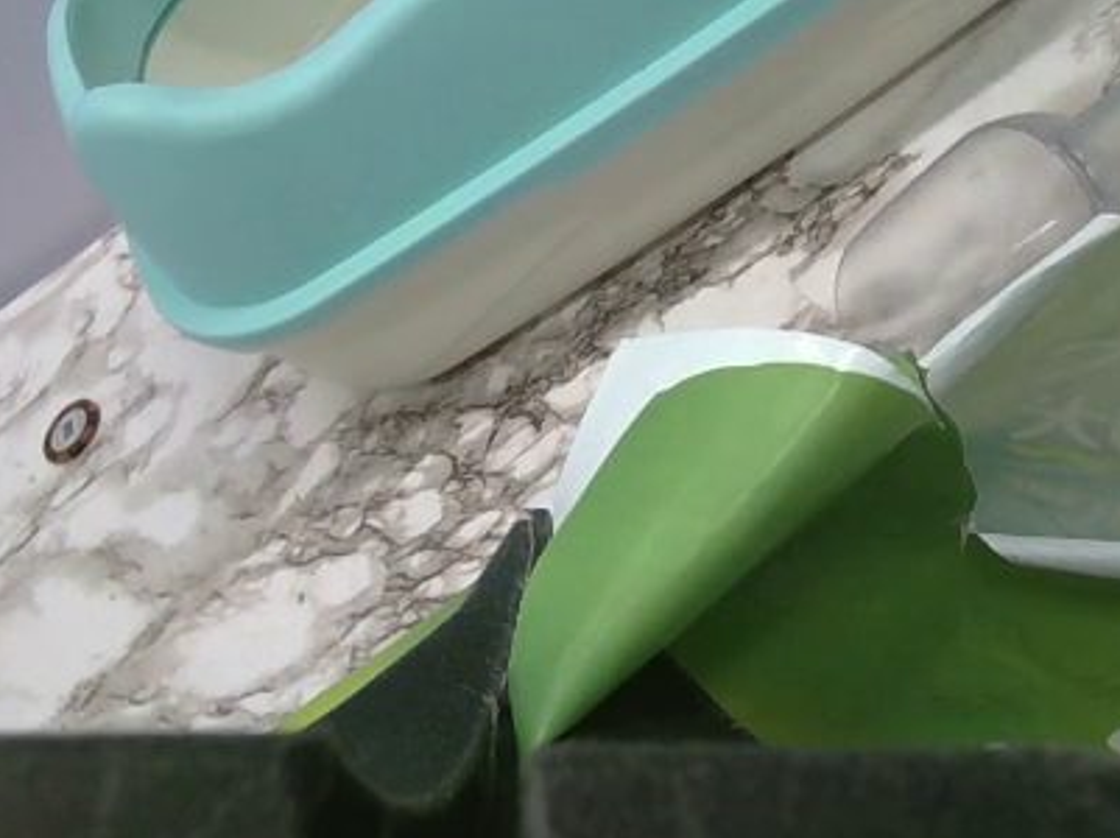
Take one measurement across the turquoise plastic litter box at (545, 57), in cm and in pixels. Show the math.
True size ≈ 36.1 cm
Opposite edges: (51, 57), (917, 57)
Size in pixels = 917 - 51 = 866 px
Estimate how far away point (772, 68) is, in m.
0.415
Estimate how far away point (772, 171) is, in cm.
47.9
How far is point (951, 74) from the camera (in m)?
0.462
